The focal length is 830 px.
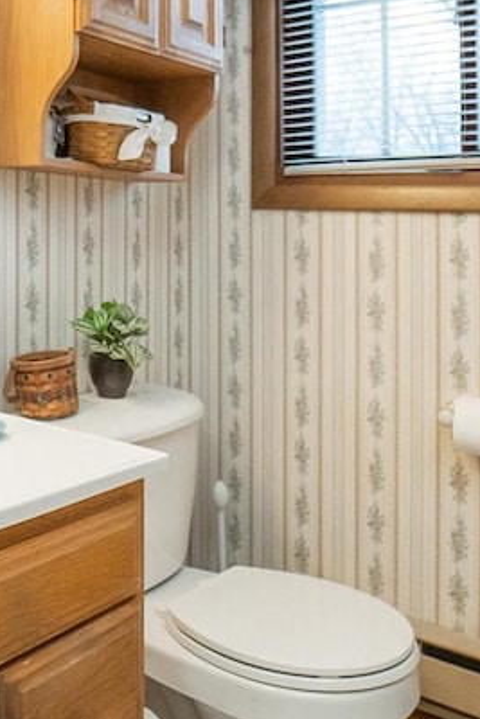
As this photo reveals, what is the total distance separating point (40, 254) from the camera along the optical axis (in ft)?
5.89

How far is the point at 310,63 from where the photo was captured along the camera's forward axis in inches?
84.5

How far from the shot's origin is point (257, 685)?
4.85 ft

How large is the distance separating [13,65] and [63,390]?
66 centimetres

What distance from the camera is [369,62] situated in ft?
6.81

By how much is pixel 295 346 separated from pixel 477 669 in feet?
2.75

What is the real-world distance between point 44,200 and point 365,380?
0.90 m

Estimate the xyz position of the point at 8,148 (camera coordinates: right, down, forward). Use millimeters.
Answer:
(-464, -424, 1580)

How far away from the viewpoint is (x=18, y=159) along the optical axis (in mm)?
1576

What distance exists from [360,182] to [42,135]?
33.5 inches

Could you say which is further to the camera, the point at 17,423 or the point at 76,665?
the point at 17,423

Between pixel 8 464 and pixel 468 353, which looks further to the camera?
pixel 468 353

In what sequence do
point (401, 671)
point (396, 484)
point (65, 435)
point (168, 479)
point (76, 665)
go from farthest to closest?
1. point (396, 484)
2. point (168, 479)
3. point (401, 671)
4. point (65, 435)
5. point (76, 665)

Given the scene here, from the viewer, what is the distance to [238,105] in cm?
221

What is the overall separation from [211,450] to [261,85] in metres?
1.00

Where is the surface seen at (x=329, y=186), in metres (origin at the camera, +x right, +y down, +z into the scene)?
(0.22, -0.44, 2.11)

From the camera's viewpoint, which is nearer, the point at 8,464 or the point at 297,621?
the point at 8,464

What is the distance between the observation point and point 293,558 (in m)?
2.27

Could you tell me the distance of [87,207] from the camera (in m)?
1.93

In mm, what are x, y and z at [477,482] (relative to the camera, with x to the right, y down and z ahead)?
(524, 270, 2033)

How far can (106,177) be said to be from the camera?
1.76 m

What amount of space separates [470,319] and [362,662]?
846 mm

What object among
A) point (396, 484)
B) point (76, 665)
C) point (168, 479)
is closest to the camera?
point (76, 665)
